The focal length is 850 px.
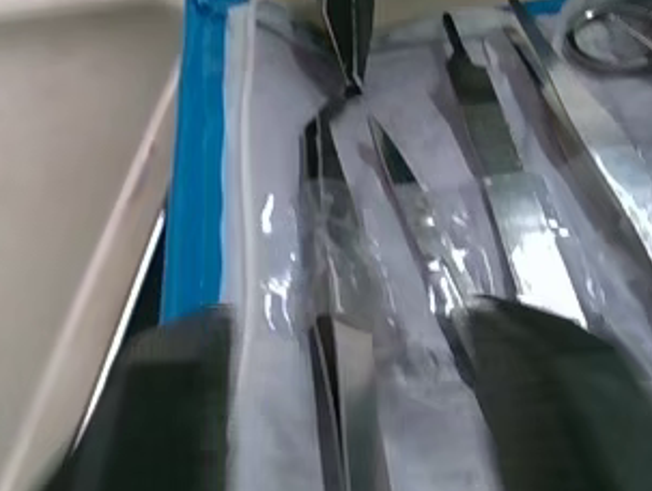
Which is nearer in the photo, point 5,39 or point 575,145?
point 575,145

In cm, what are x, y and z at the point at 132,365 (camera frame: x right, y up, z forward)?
(-1.8, -1.1, 7.9)

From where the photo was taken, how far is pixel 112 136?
0.761 feet

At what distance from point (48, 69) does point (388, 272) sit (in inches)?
6.00

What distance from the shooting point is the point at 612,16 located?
0.209 metres

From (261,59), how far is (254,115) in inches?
0.75

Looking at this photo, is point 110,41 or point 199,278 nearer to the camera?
point 199,278

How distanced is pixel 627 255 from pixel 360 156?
59 millimetres

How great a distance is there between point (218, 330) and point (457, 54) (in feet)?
0.457

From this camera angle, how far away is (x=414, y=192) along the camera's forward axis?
0.178 m

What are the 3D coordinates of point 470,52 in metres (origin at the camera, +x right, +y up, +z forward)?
(0.035, 0.047, 0.212)

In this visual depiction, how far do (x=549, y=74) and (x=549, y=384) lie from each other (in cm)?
13.7

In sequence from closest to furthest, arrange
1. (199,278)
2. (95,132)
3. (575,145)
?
(199,278), (575,145), (95,132)

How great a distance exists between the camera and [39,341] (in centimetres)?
19.1

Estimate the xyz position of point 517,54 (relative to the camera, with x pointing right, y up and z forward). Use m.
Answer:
(0.046, 0.046, 0.208)

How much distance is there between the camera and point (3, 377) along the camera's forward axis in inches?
7.39

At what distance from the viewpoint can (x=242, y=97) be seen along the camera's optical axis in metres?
0.184

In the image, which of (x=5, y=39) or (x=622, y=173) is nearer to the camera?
(x=622, y=173)

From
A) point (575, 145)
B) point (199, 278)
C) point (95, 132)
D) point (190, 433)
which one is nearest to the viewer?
point (190, 433)

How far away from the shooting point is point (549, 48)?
0.203 meters

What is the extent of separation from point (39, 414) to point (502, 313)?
12.1 cm

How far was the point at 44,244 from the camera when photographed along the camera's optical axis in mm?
211

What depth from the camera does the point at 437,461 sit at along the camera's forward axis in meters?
0.139
